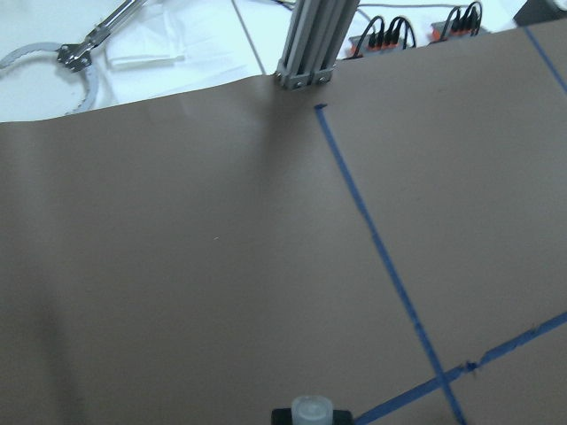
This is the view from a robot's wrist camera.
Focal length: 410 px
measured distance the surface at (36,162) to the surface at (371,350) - 0.396 meters
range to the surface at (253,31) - 0.706 meters
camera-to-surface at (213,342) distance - 0.391 meters
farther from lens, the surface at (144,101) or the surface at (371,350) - The surface at (144,101)
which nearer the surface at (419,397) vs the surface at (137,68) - The surface at (419,397)
